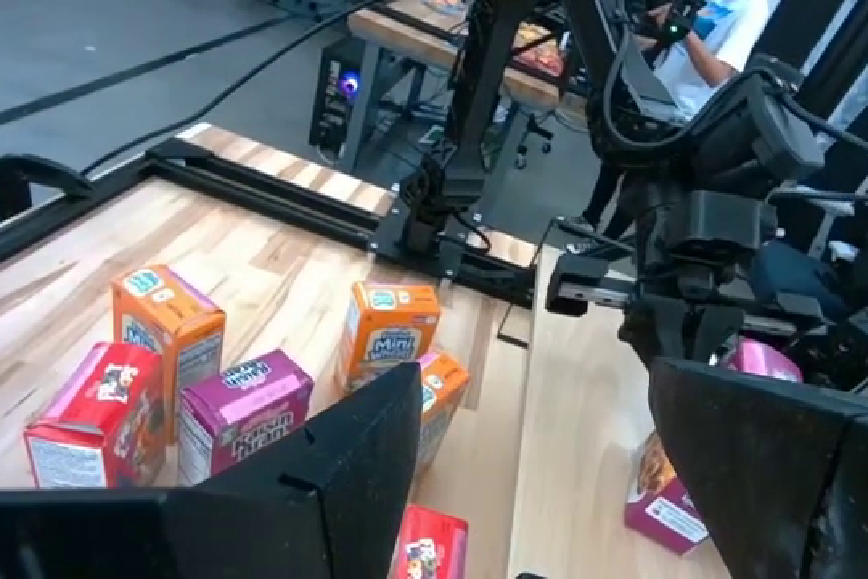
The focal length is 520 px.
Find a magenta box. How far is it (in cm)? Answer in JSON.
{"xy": [248, 404], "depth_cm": 33.8}
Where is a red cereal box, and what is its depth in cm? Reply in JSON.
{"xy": [94, 439], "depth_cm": 29.0}
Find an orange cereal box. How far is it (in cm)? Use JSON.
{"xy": [444, 377], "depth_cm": 41.4}
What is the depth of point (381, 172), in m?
2.267
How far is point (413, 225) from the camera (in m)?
0.695
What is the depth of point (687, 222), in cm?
34.2
